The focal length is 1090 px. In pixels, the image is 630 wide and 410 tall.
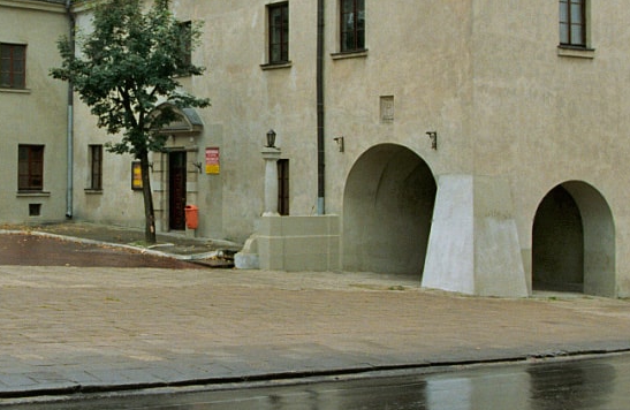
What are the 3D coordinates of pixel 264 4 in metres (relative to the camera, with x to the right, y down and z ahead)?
(-1.26, -5.05, 27.31)

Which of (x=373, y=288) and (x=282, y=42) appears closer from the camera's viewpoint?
(x=373, y=288)

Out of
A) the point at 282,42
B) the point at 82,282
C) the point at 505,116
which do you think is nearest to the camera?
the point at 82,282

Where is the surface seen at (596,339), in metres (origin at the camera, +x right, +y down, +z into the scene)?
(3.85, 1.83, 15.98)

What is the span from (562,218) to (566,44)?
17.9ft

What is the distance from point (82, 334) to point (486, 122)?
1152 cm

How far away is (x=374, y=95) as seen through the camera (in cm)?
2414

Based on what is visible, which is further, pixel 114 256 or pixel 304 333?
pixel 114 256

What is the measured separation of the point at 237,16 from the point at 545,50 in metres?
8.54

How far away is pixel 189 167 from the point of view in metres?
29.8

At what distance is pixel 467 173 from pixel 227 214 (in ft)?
27.9

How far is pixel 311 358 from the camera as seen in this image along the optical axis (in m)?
12.2

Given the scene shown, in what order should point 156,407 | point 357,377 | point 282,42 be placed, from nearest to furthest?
point 156,407
point 357,377
point 282,42

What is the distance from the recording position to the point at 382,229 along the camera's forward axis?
25.8 m

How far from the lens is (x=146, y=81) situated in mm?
26772

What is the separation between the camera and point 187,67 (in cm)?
2797

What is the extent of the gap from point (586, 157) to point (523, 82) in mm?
2348

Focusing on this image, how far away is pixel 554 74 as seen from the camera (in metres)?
23.3

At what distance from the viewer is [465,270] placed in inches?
853

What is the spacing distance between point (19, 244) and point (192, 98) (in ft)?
18.9

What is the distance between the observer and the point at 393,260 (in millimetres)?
26120

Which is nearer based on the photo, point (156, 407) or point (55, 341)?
point (156, 407)

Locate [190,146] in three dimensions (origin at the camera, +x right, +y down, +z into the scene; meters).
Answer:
(-3.39, -1.58, 29.73)
